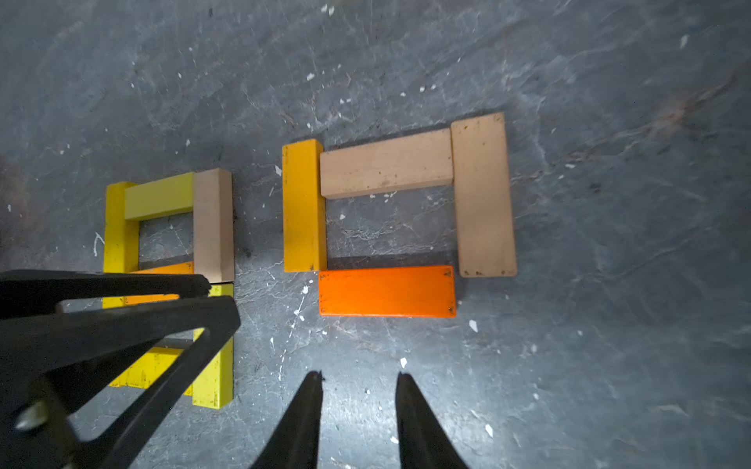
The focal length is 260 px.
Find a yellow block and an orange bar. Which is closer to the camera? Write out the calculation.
Yellow block: at (301, 155), depth ≈ 19.6 cm
Orange bar: at (403, 292), depth ≈ 16.7 cm
Depths: 16.7 < 19.6
Closer: orange bar
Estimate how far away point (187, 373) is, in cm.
10.6
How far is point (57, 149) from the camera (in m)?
0.33
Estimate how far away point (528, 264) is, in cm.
15.8
